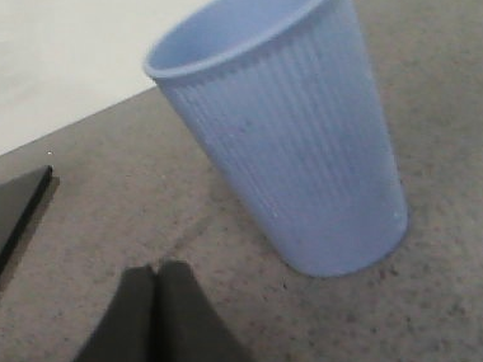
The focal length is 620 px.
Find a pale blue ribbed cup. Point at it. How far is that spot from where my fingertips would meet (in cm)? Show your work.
Where the fingertips would meet: pixel (164, 310), depth ≈ 11.7 cm
Pale blue ribbed cup: pixel (265, 73), depth ≈ 20.5 cm
Ahead = object depth - fingertip depth = 20.5 - 11.7 = 8.8 cm
Right of the fingertips ≈ 3.3 cm
Down from the fingertips ≈ -5.4 cm
Distance = √(ahead² + right² + down²) = √(8.8² + 3.3² + (-5.4)²) = 10.8 cm
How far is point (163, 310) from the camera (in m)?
0.093
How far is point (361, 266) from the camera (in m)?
0.249
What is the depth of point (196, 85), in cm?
21.4
